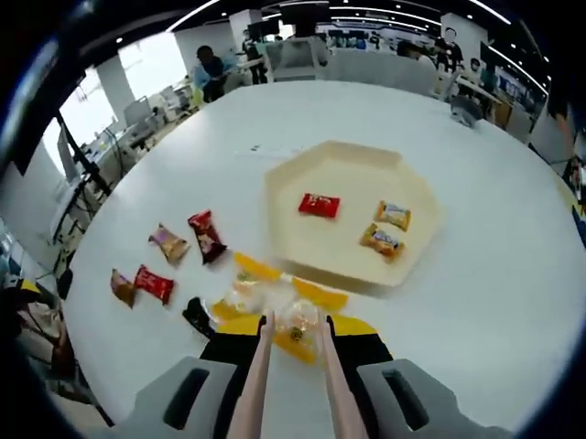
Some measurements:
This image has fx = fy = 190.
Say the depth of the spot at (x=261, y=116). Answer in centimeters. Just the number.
44.9
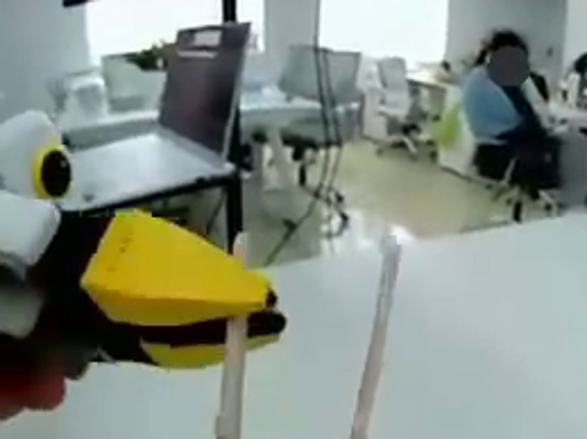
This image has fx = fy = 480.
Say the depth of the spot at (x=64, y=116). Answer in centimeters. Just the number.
215.4
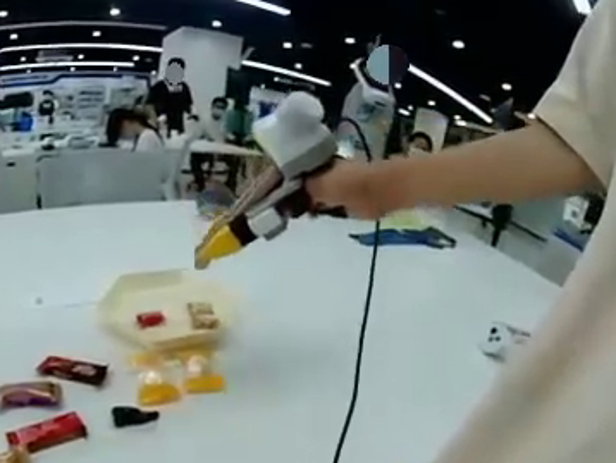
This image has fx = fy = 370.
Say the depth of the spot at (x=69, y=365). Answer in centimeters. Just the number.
34.1
